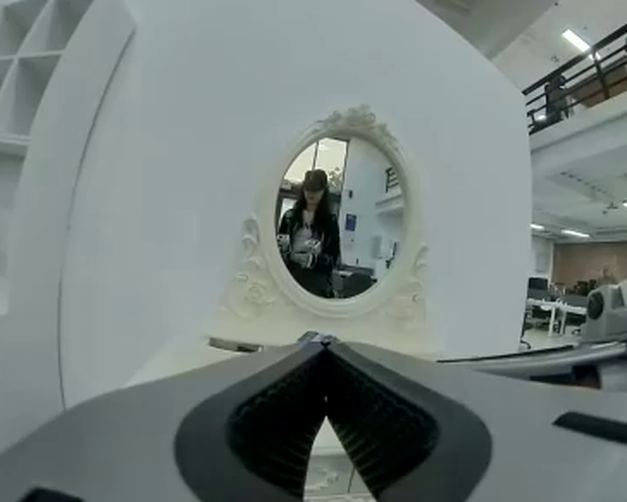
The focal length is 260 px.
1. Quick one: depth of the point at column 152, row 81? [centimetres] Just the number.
77.7
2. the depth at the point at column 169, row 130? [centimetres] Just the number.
79.6
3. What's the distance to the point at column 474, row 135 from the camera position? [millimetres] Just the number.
920
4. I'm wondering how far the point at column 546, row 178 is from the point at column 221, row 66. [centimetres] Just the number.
452.2
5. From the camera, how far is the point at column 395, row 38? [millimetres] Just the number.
874
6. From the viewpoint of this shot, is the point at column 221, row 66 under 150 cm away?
yes
